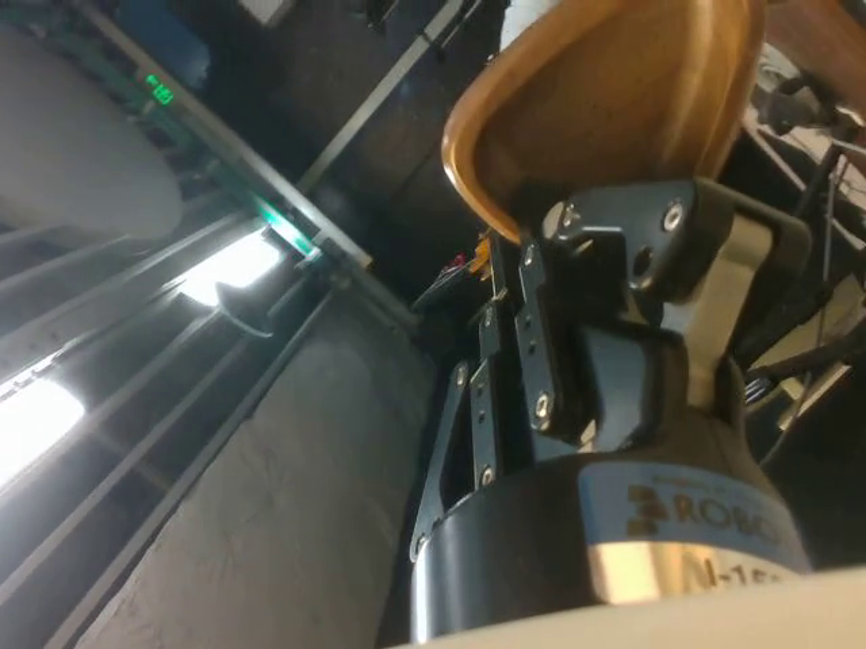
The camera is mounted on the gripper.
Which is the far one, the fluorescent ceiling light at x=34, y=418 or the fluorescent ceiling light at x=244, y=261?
fluorescent ceiling light at x=244, y=261
